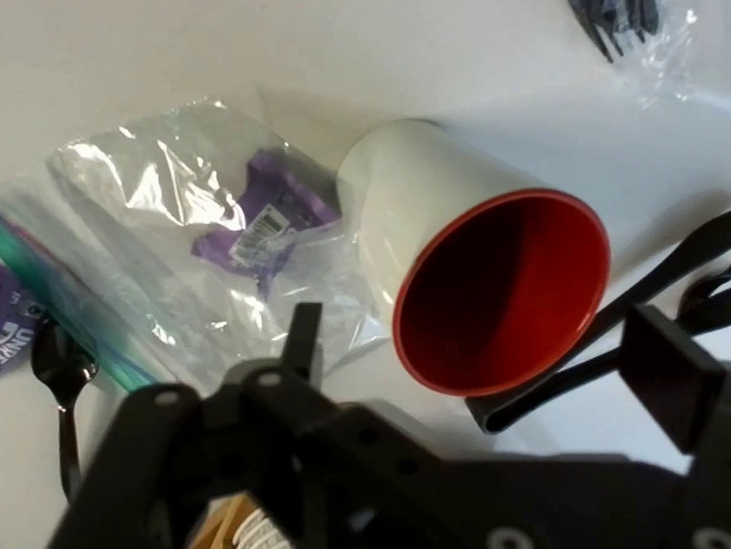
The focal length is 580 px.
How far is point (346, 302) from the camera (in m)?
0.32
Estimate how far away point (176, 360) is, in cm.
30.5
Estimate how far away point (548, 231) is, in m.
0.23
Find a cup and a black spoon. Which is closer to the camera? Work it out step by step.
Cup: pixel (492, 297), depth ≈ 25.4 cm
Black spoon: pixel (64, 368), depth ≈ 28.4 cm
Depths: 25.4 < 28.4
Answer: cup
